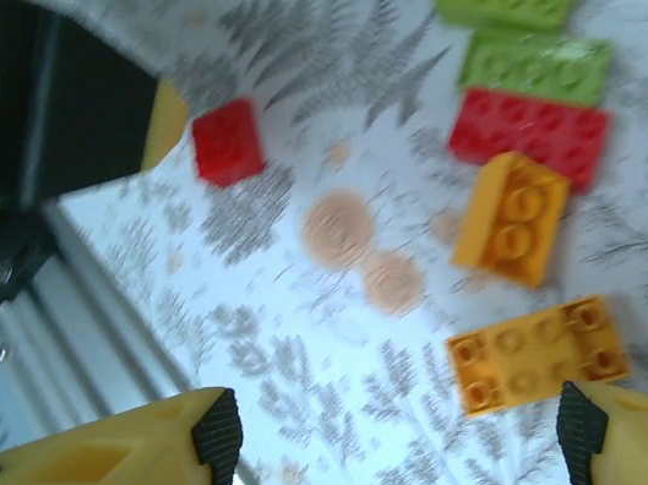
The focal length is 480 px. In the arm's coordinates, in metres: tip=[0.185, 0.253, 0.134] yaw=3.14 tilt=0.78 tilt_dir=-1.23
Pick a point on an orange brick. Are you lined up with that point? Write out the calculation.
Orange brick: at (537, 354)
Where the gripper would land if lowered vertically: (478, 386)
Offset right in the picture ≈ 0.023 m
Offset up in the picture ≈ 0.012 m
Picture right, in the arm's axes = (cos(yaw), sin(yaw)) = (cos(3.14), sin(3.14)) = (-1.000, 0.002)
Picture up, in the arm's axes = (-sin(yaw), cos(yaw)) = (-0.002, -1.000)
Move = offset right * picture right + offset up * picture up = 0.023 * (-1.000, 0.002) + 0.012 * (-0.002, -1.000) = (-0.023, -0.012) m
New position = tip + move = (0.185, 0.253) + (-0.023, -0.012) = (0.162, 0.241) m
Distance to move = sqrt((-0.023)^2 + (-0.012)^2) = 0.026 m
Lined up (within 0.02 m)? 0.026 >= 0.02, so no
